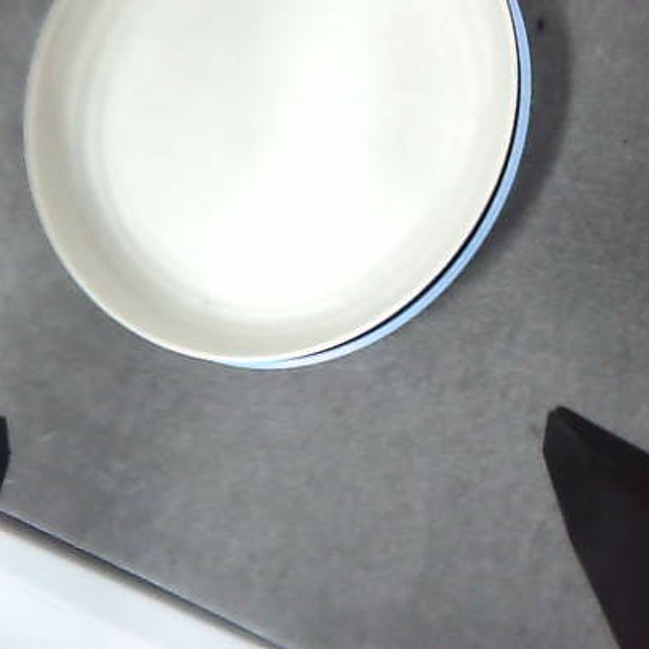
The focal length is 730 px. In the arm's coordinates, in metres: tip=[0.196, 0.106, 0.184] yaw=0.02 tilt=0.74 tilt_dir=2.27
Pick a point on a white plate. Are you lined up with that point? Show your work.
White plate: pixel (273, 106)
Spot straight below the gripper: (498, 414)
Error right in the image ≈ -0.085 m
Error up in the image ≈ 0.127 m
Image right, in the arm's axes = (cos(yaw), sin(yaw)) = (cos(0.02), sin(0.02)) = (1.000, 0.020)
Image up, in the arm's axes = (-sin(yaw), cos(yaw)) = (-0.020, 1.000)
Move = error right × image right + error up × image up = -0.085 × (1.000, 0.020) + 0.127 × (-0.020, 1.000) = (-0.088, 0.125) m
New position = tip + move = (0.196, 0.106) + (-0.088, 0.125) = (0.108, 0.231) m
Length of the move = √((-0.088)² + 0.125²) = 0.153 m
Lined up (within 0.02 m)? 0.153 ≥ 0.02, so no
